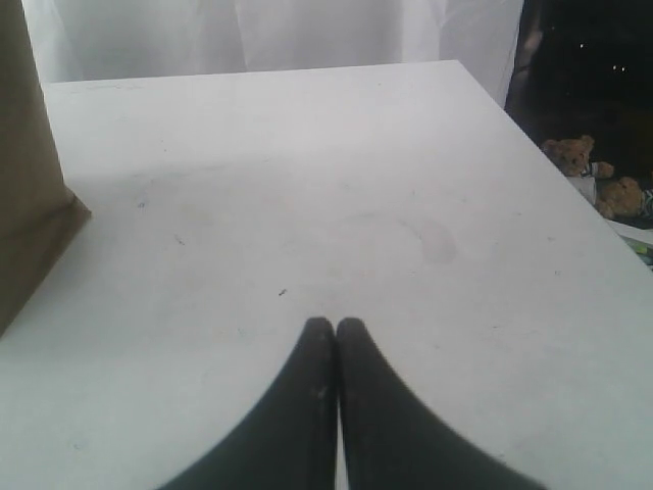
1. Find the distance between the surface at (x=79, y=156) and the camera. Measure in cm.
~50.5 centimetres
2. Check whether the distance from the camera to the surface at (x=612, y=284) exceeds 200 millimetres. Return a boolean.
true
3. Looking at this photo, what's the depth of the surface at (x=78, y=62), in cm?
~75.8 centimetres
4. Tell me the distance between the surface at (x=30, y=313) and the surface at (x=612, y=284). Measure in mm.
~402 millimetres
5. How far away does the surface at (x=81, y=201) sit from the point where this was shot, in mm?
~438 millimetres
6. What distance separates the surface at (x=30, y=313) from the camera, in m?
~0.336 metres
